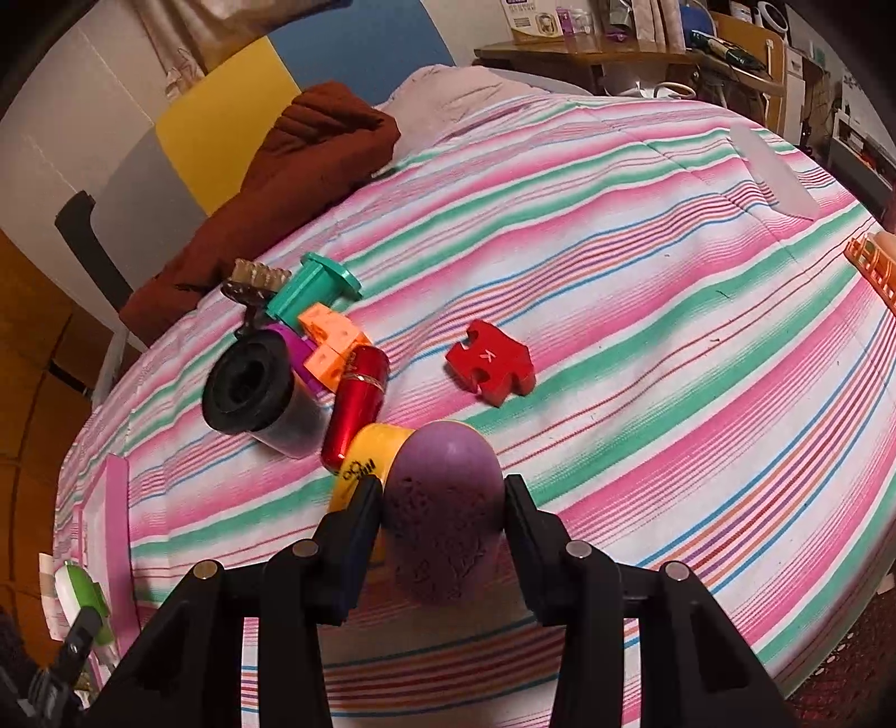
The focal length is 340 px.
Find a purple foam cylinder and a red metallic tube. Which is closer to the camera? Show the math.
Purple foam cylinder: pixel (442, 510), depth ≈ 10.1 cm
Red metallic tube: pixel (358, 404), depth ≈ 17.6 cm
Comparison: 10.1 < 17.6
Closer to the camera: purple foam cylinder
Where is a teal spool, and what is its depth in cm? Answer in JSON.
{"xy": [314, 288], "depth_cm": 23.3}
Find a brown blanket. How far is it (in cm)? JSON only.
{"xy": [269, 185], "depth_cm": 31.1}
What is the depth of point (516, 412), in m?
0.167
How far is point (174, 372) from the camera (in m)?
0.311
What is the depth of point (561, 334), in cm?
17.9
